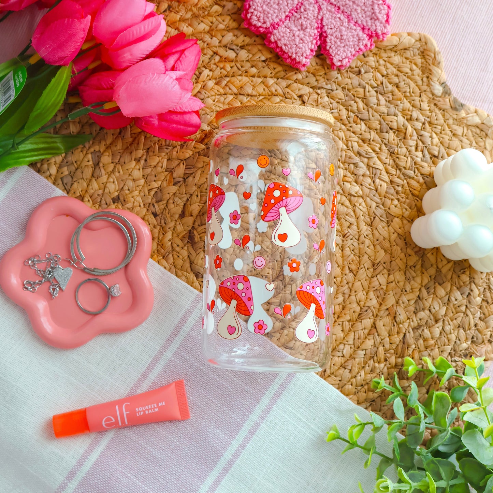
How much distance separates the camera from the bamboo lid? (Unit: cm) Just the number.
37

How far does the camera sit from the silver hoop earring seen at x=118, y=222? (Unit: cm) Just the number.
42

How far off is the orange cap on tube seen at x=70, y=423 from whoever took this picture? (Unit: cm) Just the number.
41

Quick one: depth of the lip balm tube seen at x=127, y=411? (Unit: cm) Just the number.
41

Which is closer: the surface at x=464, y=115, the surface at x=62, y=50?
surface at x=62, y=50

